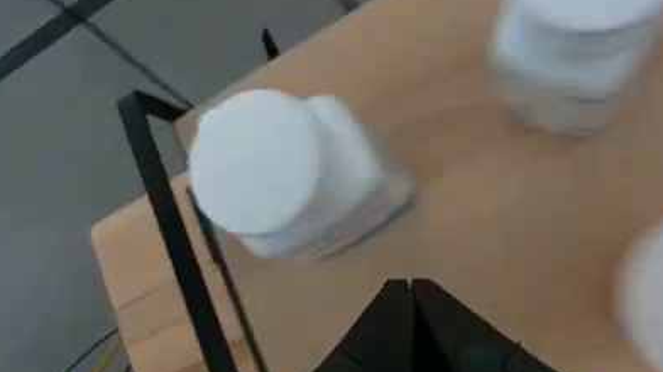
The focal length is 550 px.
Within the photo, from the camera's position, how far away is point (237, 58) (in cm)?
144.6

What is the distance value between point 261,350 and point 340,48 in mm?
131

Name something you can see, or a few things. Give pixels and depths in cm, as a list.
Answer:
- white bottle [276, 173]: 14.6 cm

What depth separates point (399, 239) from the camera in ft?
0.698

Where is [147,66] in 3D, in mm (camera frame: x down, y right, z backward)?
(-325, -501, -1555)

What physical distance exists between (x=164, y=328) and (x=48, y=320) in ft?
4.485

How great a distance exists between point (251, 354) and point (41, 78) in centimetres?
173.3

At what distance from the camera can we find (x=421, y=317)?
8.6 cm

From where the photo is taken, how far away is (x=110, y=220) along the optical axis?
17.76 inches

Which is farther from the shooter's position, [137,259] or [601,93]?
[137,259]

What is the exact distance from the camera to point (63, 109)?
165.4cm

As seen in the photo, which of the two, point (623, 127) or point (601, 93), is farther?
point (623, 127)

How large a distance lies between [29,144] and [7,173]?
0.383 ft

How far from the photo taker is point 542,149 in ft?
0.646

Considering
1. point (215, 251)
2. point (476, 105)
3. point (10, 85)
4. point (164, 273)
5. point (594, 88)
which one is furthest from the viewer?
point (10, 85)

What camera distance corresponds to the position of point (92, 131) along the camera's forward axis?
5.253ft

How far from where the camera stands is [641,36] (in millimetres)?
128

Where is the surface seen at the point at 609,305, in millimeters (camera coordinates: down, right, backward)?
(41, 97, -182)
